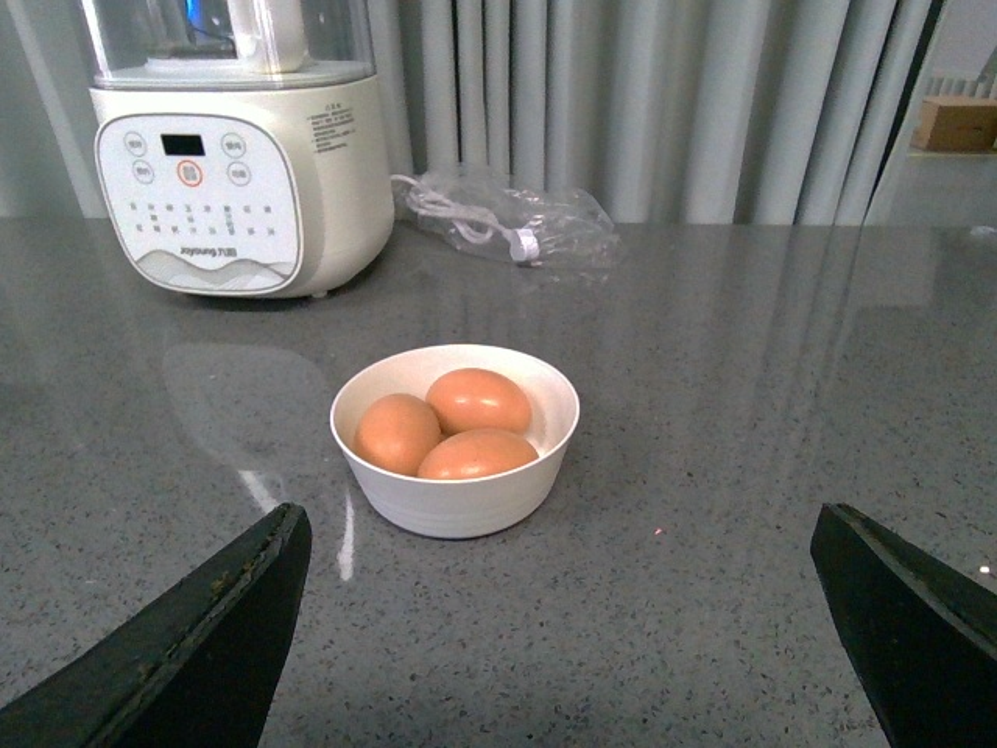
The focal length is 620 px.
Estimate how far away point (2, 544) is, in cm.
28.7
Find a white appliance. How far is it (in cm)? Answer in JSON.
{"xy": [243, 172], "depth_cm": 43.6}
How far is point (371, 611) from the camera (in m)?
0.253
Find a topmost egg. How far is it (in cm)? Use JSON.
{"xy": [469, 398], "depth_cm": 31.8}
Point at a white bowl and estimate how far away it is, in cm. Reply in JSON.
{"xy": [472, 507], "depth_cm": 26.4}
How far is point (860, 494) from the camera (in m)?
0.311
